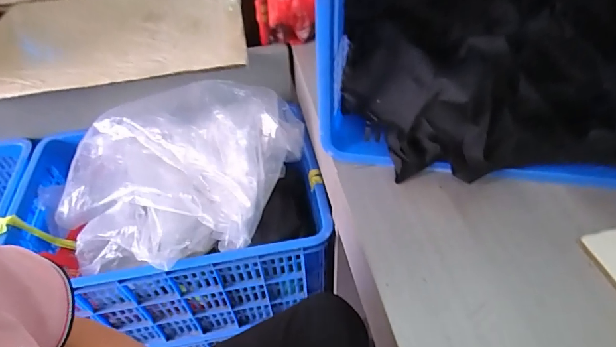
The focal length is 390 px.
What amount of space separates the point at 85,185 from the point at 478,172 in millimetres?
688

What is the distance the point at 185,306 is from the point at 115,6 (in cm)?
78.0

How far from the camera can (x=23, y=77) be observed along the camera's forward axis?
2.604ft

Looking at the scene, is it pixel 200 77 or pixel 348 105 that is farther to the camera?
pixel 200 77

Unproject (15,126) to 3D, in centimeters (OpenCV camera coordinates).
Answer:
(-65.0, -10.5, 87.2)

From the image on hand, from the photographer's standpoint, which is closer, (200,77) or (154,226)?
(154,226)

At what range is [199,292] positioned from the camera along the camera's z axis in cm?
74.8

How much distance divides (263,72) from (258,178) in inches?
11.60

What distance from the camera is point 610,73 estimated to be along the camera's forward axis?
0.534 metres

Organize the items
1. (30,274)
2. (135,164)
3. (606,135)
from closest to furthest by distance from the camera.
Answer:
(30,274), (606,135), (135,164)

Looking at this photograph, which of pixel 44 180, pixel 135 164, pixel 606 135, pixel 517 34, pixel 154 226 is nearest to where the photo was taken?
pixel 606 135

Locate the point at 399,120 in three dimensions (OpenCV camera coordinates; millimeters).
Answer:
(130, -76, 560)

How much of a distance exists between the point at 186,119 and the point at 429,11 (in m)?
0.515

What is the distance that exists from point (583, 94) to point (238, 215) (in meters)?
0.545

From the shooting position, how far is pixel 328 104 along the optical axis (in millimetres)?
589

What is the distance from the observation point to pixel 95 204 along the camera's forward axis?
710mm

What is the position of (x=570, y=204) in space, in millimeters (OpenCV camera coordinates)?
(353, 42, 528)

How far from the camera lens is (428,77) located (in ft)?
1.712

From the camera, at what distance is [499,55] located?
0.525 metres

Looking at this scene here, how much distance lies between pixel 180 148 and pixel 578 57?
0.644 meters

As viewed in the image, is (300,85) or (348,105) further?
(300,85)

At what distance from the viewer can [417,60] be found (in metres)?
0.530

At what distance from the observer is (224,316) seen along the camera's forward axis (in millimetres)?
829
